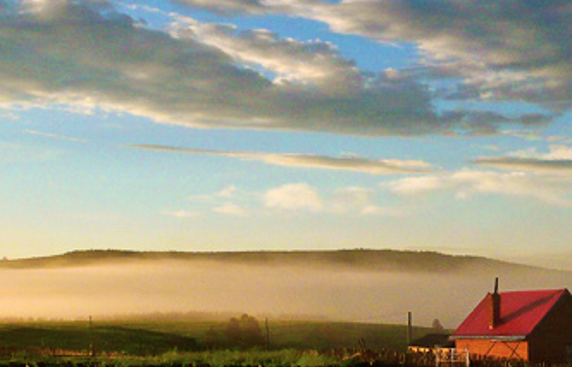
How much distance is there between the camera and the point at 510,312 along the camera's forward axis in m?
46.5

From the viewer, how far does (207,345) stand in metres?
53.6

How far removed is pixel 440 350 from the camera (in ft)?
128

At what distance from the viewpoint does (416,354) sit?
42.8 metres

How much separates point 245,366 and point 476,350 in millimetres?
16703

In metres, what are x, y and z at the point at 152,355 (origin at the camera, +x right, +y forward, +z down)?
(-5.64, 40.15, 7.34)

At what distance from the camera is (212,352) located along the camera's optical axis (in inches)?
1567

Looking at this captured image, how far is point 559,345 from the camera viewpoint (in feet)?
146

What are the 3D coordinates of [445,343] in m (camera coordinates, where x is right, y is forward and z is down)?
(10.20, 58.94, 10.22)

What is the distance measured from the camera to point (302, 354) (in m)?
38.7

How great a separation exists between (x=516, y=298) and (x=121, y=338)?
23.0 meters

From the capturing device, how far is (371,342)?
68.2 m

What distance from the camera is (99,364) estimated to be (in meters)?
32.3

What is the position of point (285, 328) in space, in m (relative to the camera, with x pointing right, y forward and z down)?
(0.00, 76.51, 11.86)

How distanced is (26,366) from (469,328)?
26.2 metres
